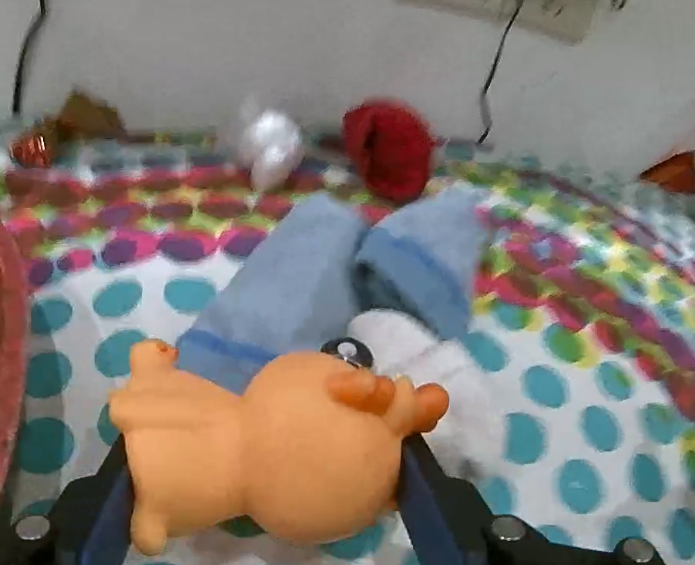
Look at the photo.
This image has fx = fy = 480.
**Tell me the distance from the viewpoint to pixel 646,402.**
around 20.5 centimetres

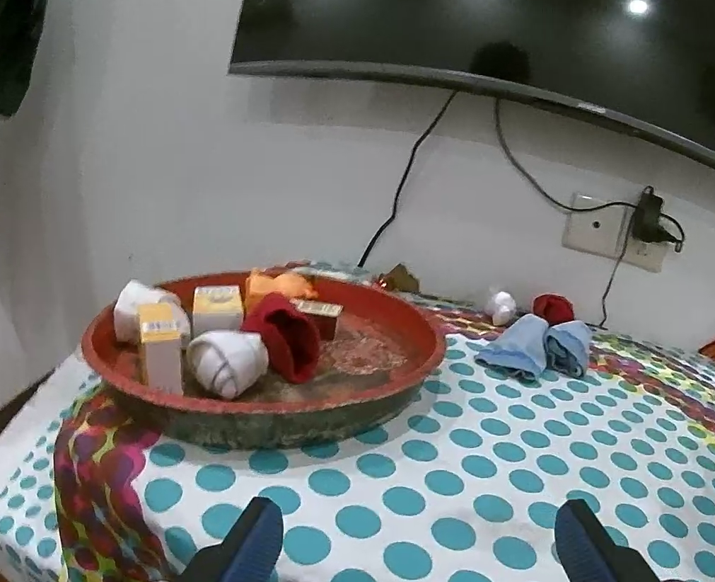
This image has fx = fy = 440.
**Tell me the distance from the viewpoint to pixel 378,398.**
around 26.9 centimetres

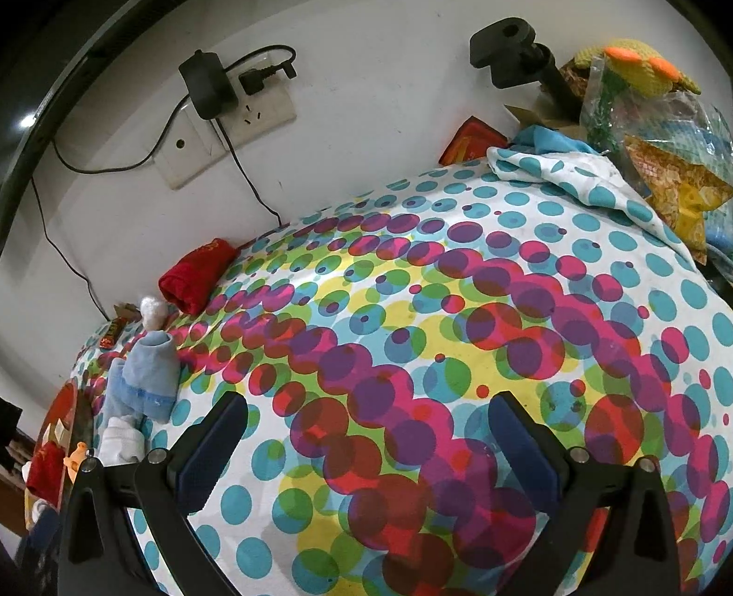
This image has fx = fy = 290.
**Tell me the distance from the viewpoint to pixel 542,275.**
around 15.7 centimetres

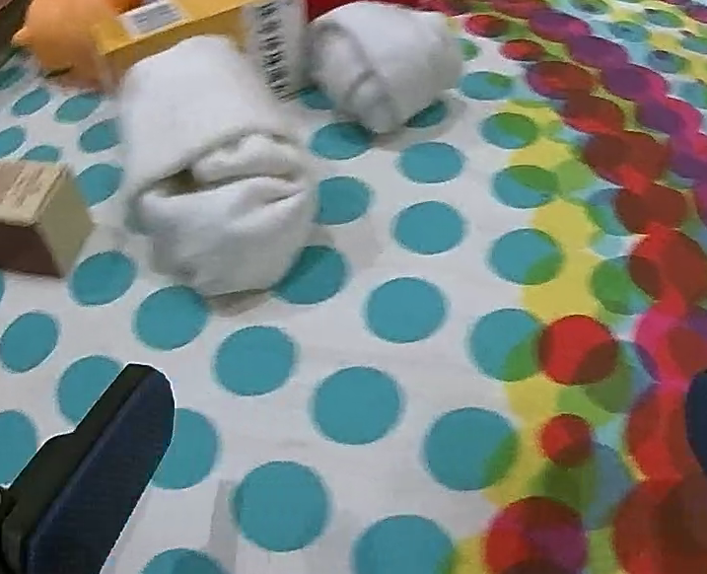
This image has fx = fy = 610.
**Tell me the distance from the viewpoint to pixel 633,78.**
around 25.8 centimetres

